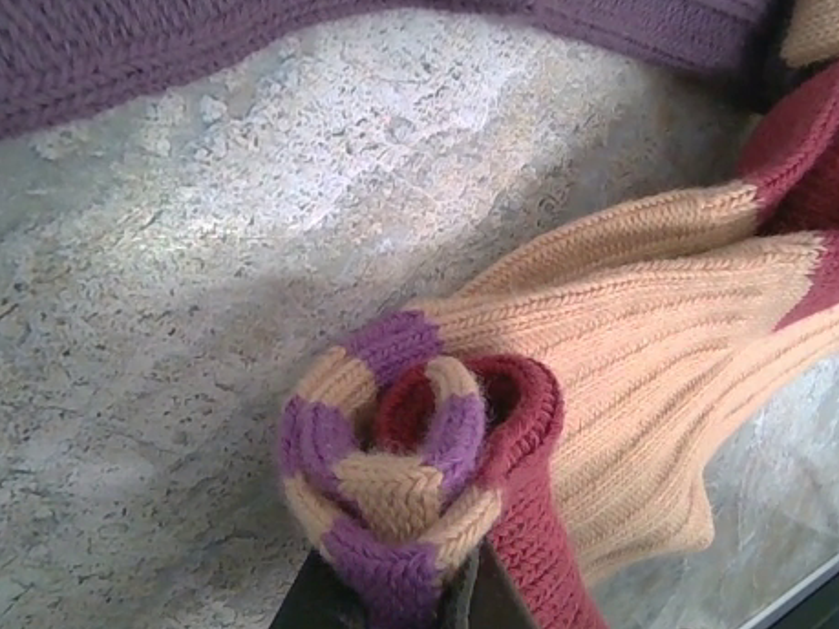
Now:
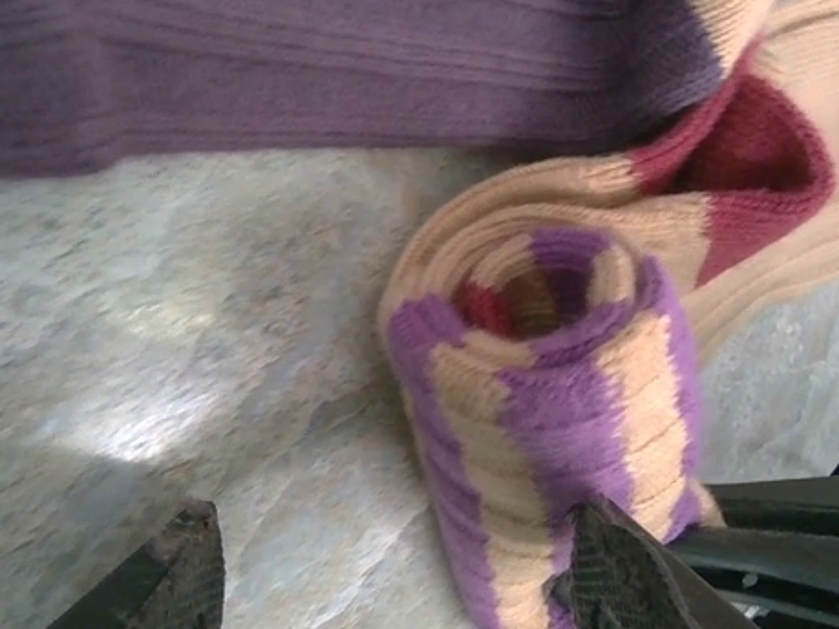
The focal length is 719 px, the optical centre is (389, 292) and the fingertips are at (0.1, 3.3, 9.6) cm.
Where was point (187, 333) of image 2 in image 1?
[490, 190]
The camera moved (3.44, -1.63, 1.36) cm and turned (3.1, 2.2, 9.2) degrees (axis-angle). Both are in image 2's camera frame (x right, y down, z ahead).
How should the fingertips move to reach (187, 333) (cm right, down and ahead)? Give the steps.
In image 1: (490, 190)
Lens distortion: small
Corrected for the turn = (490, 190) rotated by (-3.1, -2.2, -9.2) degrees = (447, 217)
Shift in x = 447 - 187 = 260 px
Pixels from centre = 447 - 389 = 58 px
Depth = (focal length * move right - pixels from centre * move ahead) / shift = (719 * 3.44 - 58 * 1.36) / 260 = (2473.36 - 78.88) / 260 = 2394.48 / 260 = 9.2 cm
Right of the camera = (x - centre x) * depth / focal length = (187 - 389) * 9.2 / 719 = -2.6 cm
Down from the camera = (y - centre y) * depth / focal length = (333 - 292) * 9.2 / 719 = 0.5 cm
Offset = (right, down, depth) - fingertips = (-2.6, 0.5, 9.2) - (0.1, 3.3, 9.6) = (-2.7, -2.8, -0.4) cm
If I closed now, would that point be between the fingertips? no
